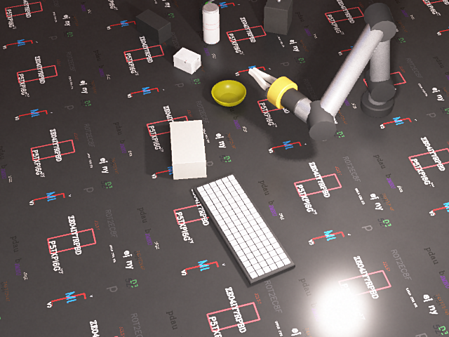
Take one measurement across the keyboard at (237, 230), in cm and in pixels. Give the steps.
Actual size ≈ 13.1 cm
Opposite edges: (223, 240), (262, 215)
Apparent size = √((262 − 223)² + (240 − 215)²) = 46 px
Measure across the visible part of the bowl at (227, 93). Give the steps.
Actual size ≈ 10.4 cm
Opposite edges: (212, 93), (245, 93)
Apparent size = 245 − 212 = 33 px
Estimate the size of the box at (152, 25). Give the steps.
Actual size ≈ 12.6 cm
Opposite edges: (137, 16), (170, 36)
Apparent size = √((170 − 137)² + (36 − 16)²) = 39 px
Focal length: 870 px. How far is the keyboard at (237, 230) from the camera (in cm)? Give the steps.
Depth = focal length × actual size ÷ apparent size = 870 × 13.1 ÷ 46 = 247.8 cm
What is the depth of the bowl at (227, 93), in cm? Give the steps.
Depth = focal length × actual size ÷ apparent size = 870 × 10.4 ÷ 33 = 274.2 cm
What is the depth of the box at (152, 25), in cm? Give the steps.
Depth = focal length × actual size ÷ apparent size = 870 × 12.6 ÷ 39 = 281.1 cm
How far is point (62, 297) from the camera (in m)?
2.200
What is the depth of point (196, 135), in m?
2.483
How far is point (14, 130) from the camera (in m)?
2.601
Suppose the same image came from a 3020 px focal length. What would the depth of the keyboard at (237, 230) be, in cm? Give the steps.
Depth = focal length × actual size ÷ apparent size = 3020 × 13.1 ÷ 46 = 860.0 cm
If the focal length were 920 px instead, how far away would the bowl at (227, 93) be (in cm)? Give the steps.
Depth = focal length × actual size ÷ apparent size = 920 × 10.4 ÷ 33 = 289.9 cm
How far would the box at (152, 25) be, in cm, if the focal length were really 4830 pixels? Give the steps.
Depth = focal length × actual size ÷ apparent size = 4830 × 12.6 ÷ 39 = 1560.5 cm
